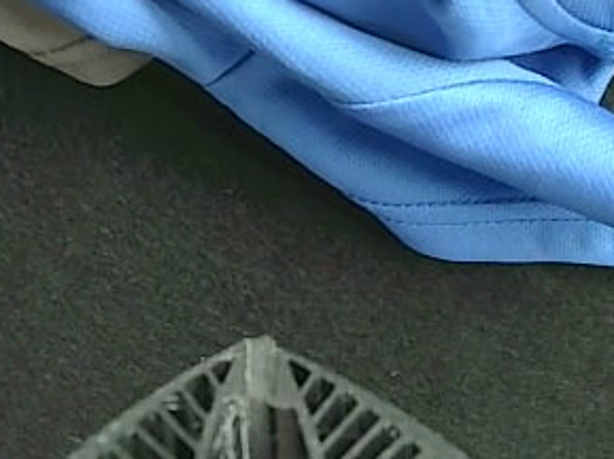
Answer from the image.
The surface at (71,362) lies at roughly 0.29m from the camera.
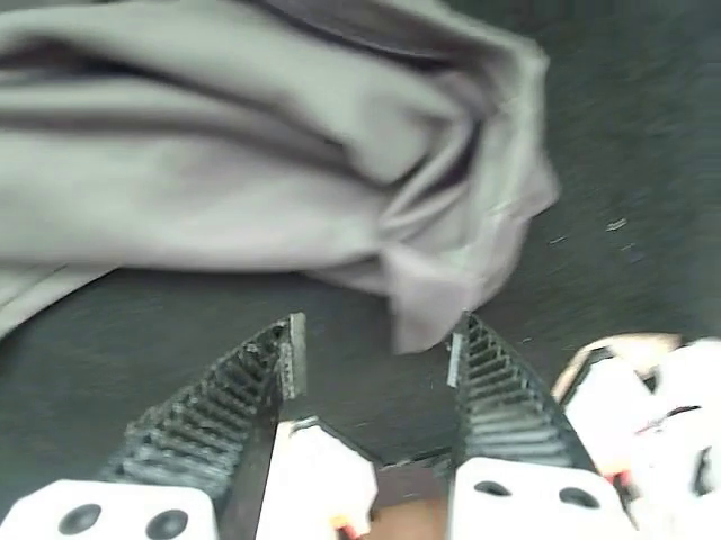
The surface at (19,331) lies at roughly 0.25m from the camera.
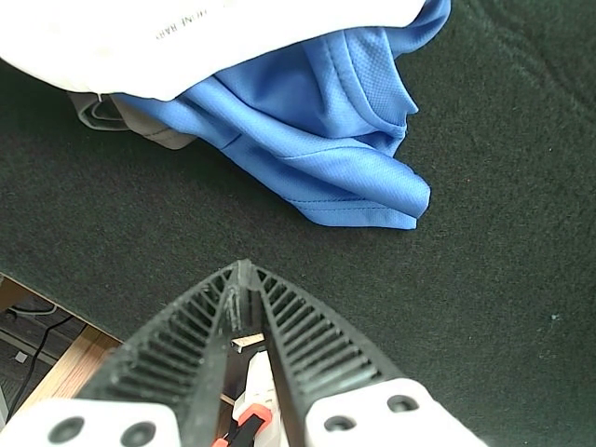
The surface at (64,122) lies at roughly 0.27m from the camera.
